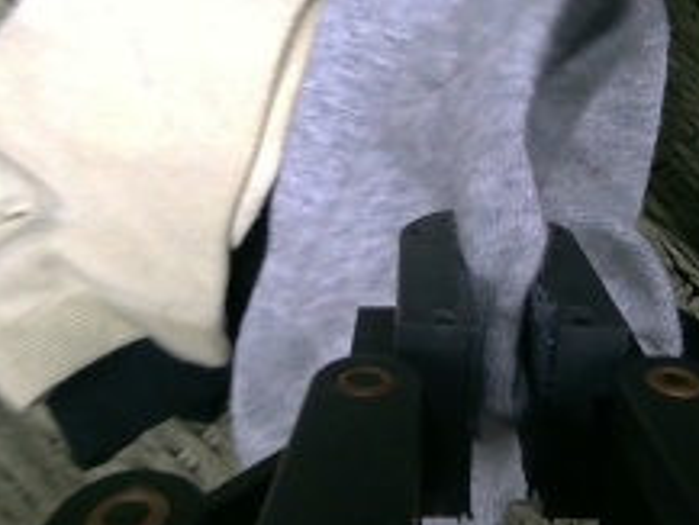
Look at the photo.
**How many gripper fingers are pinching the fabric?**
Two gripper fingers are pinching the fabric.

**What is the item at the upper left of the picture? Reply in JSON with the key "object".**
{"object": "cream sock"}

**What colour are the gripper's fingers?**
Black

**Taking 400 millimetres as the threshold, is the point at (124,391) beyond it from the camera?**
nope

